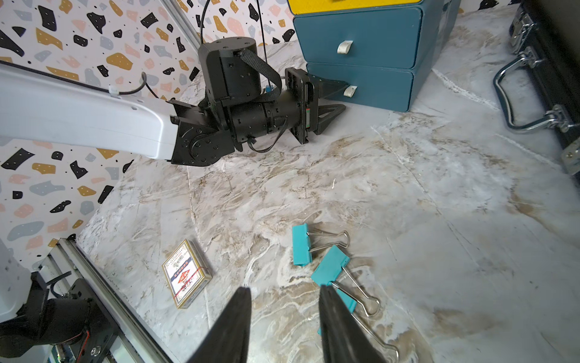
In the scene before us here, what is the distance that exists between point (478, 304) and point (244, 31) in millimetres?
796

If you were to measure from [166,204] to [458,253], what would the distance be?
52.2 centimetres

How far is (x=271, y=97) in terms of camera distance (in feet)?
0.96

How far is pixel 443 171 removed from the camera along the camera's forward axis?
274 millimetres

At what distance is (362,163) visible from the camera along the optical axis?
0.32 meters

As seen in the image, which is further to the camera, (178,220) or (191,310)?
(178,220)

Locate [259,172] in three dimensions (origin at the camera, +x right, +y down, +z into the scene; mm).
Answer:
(-53, -14, 400)

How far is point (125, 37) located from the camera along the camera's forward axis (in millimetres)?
606

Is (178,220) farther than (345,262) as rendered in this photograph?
Yes

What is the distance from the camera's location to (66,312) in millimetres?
348

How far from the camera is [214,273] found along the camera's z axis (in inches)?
13.18

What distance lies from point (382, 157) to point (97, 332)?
558 mm

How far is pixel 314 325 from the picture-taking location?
248 mm

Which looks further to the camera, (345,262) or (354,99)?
(354,99)

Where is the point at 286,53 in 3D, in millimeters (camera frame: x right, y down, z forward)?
(1, -333, 574)

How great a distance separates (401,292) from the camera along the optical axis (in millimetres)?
231

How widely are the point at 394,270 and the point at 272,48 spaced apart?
0.63m

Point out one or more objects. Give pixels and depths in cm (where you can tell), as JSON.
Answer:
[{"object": "black briefcase", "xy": [546, 62]}, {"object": "printed card pack", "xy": [186, 273], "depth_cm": 33.3}]
